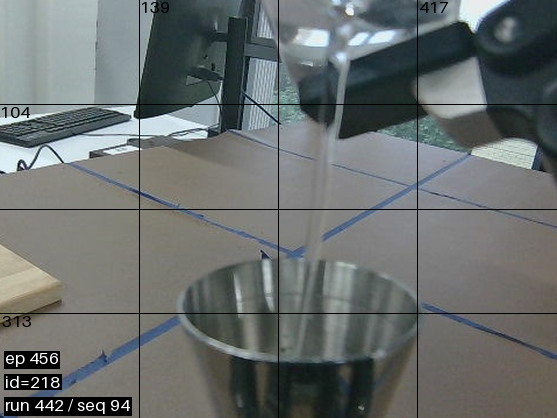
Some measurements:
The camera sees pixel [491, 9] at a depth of 152 mm.
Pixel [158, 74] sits 988 mm from the camera.
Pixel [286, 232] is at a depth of 660 mm.
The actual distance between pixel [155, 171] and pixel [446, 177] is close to 541 mm.
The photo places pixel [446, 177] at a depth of 1025 mm.
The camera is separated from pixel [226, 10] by 1243 mm.
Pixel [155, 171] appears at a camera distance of 813 mm.
